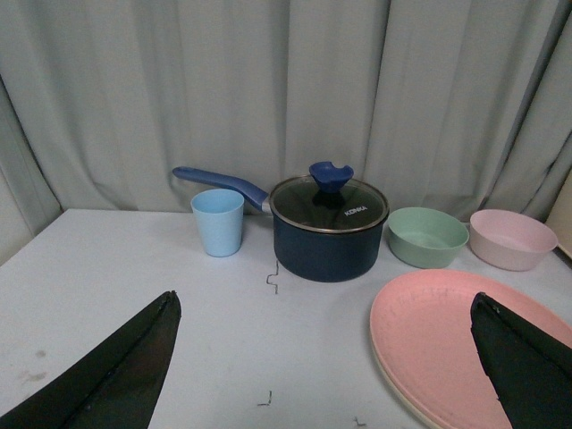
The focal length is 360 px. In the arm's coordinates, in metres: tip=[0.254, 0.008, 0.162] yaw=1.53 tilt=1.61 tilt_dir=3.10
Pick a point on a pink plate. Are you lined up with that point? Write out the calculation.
Pink plate: at (420, 317)
Spot straight below the gripper: below the picture
Offset right in the picture ~ 0.164 m
Offset up in the picture ~ 0.248 m
Picture right, in the arm's axes = (cos(yaw), sin(yaw)) = (cos(1.53), sin(1.53)) = (0.041, 0.999)
Picture up, in the arm's axes = (-sin(yaw), cos(yaw)) = (-0.999, 0.041)
Move = offset right * picture right + offset up * picture up = 0.164 * (0.041, 0.999) + 0.248 * (-0.999, 0.041) = (-0.241, 0.174) m
New position = tip + move = (0.254, 0.008) + (-0.241, 0.174) = (0.013, 0.182) m
Distance to move = sqrt((-0.241)**2 + 0.174**2) = 0.297 m
Lined up (within 0.02 m)? 0.297 >= 0.02, so no
